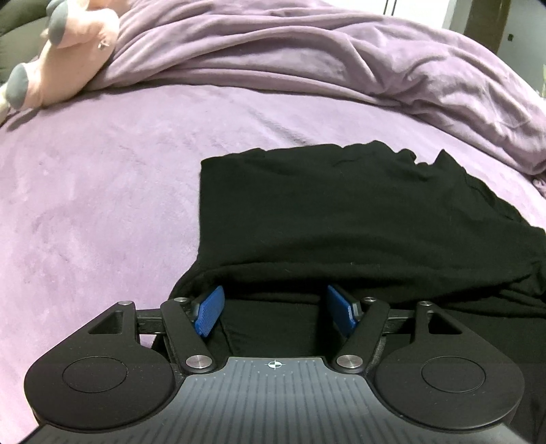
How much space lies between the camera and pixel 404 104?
0.41 metres

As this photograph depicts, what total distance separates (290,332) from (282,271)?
3.6 cm

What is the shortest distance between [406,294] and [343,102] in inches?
14.50

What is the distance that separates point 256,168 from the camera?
22.8cm

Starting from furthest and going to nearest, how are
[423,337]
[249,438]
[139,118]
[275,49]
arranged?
[275,49] > [139,118] > [423,337] > [249,438]

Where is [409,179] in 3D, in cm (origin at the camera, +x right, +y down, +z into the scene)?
(14.4, -4.9, 24.0)

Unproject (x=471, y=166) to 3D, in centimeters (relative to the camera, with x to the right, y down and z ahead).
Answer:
(33.6, -10.0, 32.8)

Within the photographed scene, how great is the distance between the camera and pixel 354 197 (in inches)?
8.32

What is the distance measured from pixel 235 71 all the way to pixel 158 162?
0.833 ft

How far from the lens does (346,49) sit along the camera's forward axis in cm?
35.4

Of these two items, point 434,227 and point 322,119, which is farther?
point 322,119

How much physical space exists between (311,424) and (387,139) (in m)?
0.37

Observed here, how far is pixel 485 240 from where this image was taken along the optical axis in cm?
18.2

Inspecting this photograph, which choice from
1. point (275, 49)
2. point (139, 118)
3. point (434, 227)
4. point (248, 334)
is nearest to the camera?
point (248, 334)

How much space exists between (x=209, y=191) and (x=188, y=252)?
6.0 centimetres

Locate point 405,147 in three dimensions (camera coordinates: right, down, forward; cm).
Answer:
(19.5, -11.6, 32.7)

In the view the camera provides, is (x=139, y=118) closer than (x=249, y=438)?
No

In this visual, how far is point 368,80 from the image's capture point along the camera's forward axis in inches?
15.11

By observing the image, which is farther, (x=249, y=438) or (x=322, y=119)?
(x=322, y=119)

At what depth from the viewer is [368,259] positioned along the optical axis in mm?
157

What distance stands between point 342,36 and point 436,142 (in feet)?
0.82

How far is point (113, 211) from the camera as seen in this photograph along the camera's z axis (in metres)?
0.19

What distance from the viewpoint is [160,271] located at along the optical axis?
0.542ft
